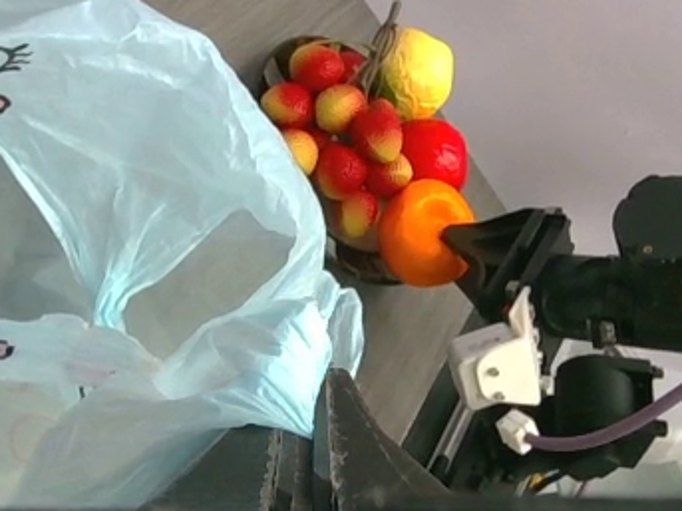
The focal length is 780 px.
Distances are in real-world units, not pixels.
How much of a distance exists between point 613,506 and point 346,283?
59.5cm

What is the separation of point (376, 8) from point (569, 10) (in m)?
0.199

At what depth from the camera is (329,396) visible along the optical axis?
4.88 inches

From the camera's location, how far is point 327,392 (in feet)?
0.416

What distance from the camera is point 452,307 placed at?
0.722 meters

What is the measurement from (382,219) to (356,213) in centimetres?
2.4

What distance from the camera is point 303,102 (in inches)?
22.71

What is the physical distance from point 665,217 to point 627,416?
17.8cm

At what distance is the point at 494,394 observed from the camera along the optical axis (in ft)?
1.513

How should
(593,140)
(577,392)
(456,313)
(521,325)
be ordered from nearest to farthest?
(521,325) < (577,392) < (456,313) < (593,140)

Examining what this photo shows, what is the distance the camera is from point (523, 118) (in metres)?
0.848

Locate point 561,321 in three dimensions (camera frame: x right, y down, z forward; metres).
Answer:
(0.140, 0.042, 0.496)

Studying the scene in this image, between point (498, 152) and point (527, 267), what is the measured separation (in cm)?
40.1

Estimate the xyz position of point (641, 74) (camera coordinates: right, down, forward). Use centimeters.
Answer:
(29.4, -17.6, 77.2)

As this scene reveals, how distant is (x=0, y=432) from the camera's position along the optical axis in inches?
13.60

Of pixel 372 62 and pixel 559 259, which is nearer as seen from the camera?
pixel 559 259

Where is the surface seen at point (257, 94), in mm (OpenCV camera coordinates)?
(-67, -128, 629)

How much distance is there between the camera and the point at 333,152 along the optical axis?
572 mm

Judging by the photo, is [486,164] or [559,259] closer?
[559,259]

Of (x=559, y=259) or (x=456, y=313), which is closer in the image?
(x=559, y=259)

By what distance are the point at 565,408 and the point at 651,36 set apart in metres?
0.373

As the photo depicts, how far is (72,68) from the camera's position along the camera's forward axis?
11.27 inches

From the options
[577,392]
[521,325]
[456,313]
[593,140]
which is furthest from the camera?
[593,140]
